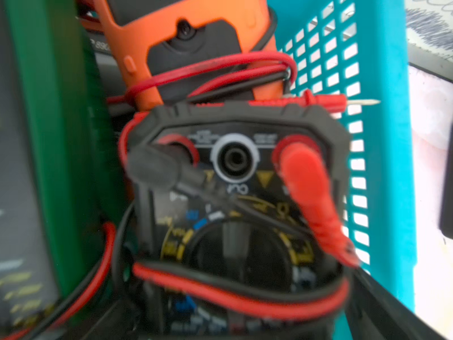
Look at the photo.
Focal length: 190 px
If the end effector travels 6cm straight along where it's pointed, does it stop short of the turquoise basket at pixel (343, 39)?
yep
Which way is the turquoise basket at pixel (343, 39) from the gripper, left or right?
It's right for the turquoise basket at pixel (343, 39).
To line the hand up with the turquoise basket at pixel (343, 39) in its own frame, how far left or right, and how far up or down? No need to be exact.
Shift 6cm right and 10cm up.
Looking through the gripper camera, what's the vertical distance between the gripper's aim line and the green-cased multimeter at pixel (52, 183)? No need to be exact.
I'd say 6cm up.
